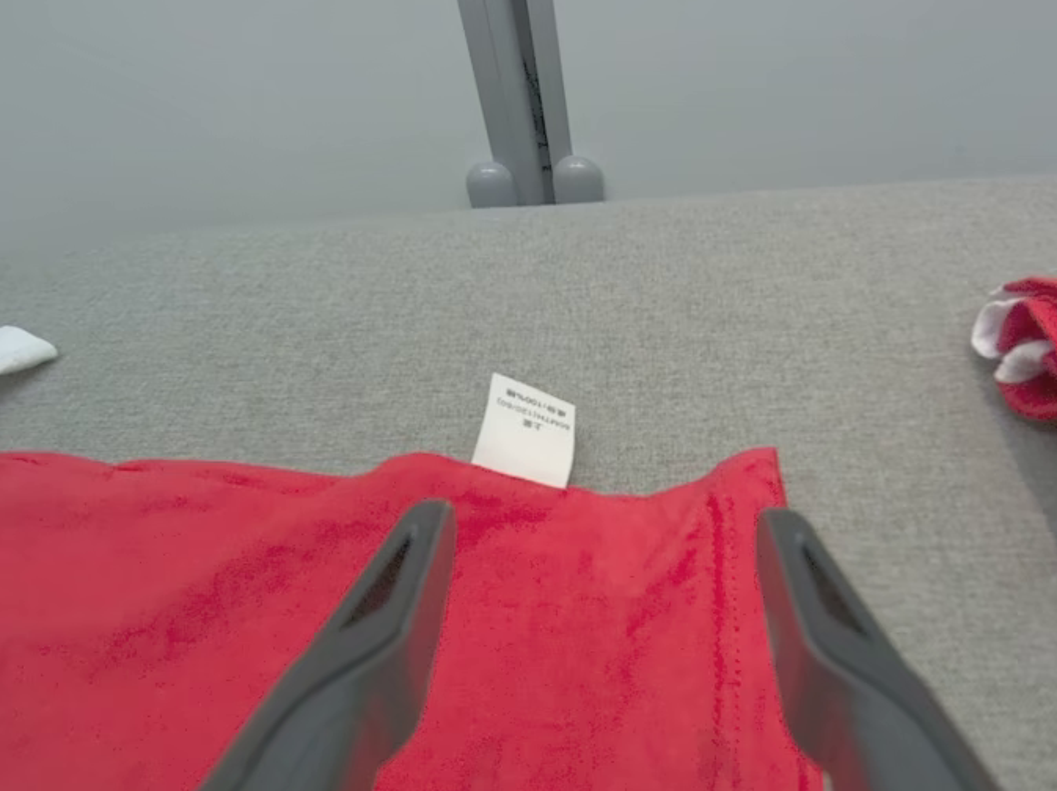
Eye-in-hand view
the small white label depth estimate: 20 centimeters
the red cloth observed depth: 16 centimeters
